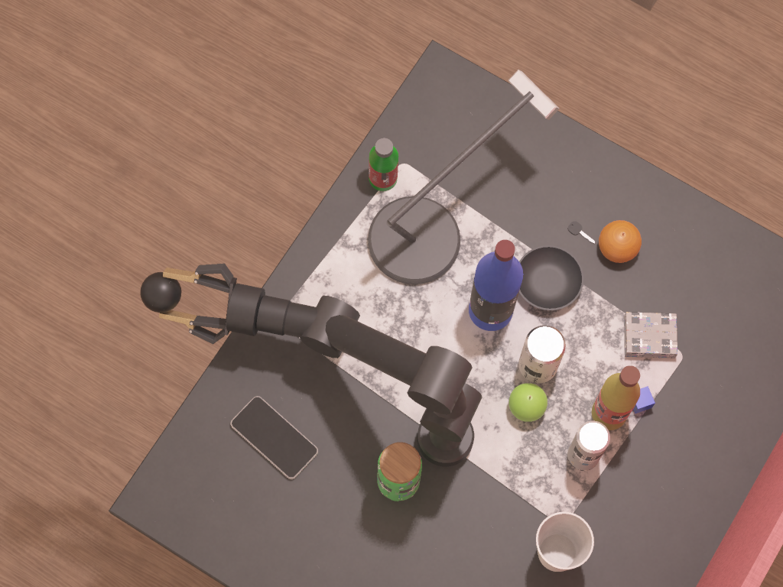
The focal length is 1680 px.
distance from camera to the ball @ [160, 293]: 8.9 feet
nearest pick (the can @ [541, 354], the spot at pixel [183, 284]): the can @ [541, 354]
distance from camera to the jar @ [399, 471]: 8.6 feet
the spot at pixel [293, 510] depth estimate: 9.0 feet
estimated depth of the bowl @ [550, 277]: 9.4 feet
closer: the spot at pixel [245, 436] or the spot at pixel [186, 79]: the spot at pixel [245, 436]
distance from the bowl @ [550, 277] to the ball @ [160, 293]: 2.2 feet
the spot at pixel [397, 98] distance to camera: 9.7 feet
